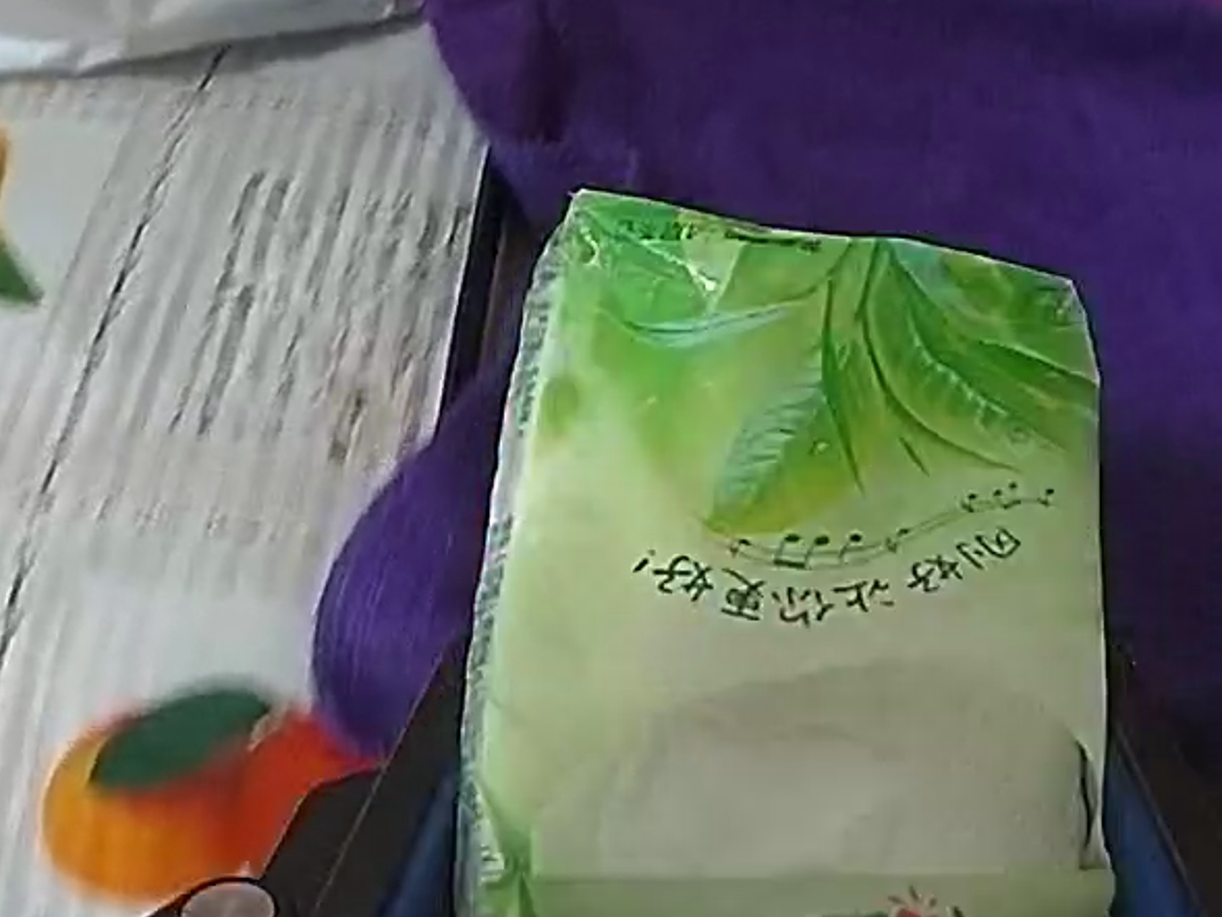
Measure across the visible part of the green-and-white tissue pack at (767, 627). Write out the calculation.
Physical span ≈ 5.2 cm
Edge pixels: (476, 620), (1103, 636)
Apparent span = √((1103 − 476)² + (636 − 620)²) = 627 px
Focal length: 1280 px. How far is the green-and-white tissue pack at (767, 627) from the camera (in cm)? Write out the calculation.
Depth = focal length × physical span / apparent span = 1280 × 5.2 / 627 = 10.6 cm
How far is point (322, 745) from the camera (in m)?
0.220
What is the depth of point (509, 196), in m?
0.267
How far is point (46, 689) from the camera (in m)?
0.214
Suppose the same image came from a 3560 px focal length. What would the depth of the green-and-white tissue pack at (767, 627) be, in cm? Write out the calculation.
Depth = focal length × physical span / apparent span = 3560 × 5.2 / 627 = 29.5 cm
